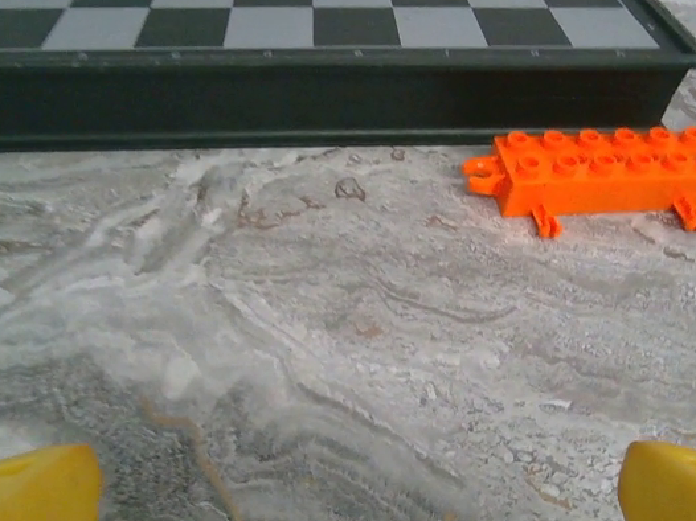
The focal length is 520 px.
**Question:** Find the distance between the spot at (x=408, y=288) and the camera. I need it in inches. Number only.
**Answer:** 7.8

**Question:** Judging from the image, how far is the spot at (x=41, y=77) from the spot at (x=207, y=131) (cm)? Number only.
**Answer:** 7.2

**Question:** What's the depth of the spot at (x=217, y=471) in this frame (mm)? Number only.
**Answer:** 152

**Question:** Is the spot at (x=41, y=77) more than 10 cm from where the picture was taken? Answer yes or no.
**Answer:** Yes

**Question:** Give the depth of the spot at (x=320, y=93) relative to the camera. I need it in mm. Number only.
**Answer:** 237

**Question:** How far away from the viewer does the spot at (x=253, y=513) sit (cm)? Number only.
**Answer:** 14.4

